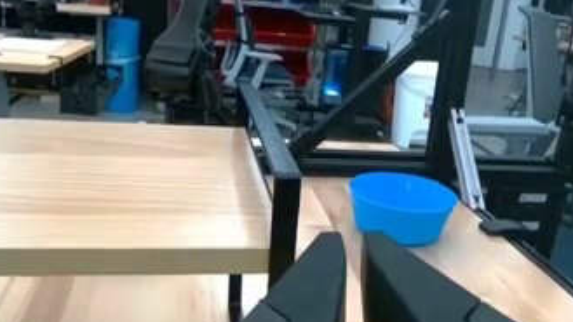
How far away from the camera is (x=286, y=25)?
4258 mm

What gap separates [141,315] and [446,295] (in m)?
0.40

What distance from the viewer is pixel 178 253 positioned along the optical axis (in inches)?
8.91

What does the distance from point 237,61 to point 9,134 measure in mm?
3243

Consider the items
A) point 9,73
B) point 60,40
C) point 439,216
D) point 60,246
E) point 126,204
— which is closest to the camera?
point 60,246

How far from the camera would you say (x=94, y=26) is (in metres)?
3.67

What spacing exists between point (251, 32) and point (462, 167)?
10.459 feet

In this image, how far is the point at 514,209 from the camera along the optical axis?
2.756ft

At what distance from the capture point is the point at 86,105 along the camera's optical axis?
7.294 ft

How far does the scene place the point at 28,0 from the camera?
239.5 cm

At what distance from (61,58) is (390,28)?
2.46 m

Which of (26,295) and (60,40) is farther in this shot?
(60,40)

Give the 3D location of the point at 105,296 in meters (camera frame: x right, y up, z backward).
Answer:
(-0.147, -0.110, -0.461)

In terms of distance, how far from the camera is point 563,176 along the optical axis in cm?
85.6

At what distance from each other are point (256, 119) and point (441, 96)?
564mm

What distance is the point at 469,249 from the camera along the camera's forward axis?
60.1 cm

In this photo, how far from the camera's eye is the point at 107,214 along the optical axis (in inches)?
9.88

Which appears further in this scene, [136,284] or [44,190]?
[136,284]

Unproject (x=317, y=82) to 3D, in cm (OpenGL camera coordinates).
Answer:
(24.1, 60.0, -432.4)

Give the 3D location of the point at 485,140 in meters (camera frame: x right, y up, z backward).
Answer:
(0.493, 0.052, -1.384)

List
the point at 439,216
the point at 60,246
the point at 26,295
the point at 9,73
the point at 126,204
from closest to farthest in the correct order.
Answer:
the point at 60,246 → the point at 126,204 → the point at 26,295 → the point at 439,216 → the point at 9,73

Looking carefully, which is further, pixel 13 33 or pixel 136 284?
pixel 13 33

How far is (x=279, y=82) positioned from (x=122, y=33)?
3.434ft
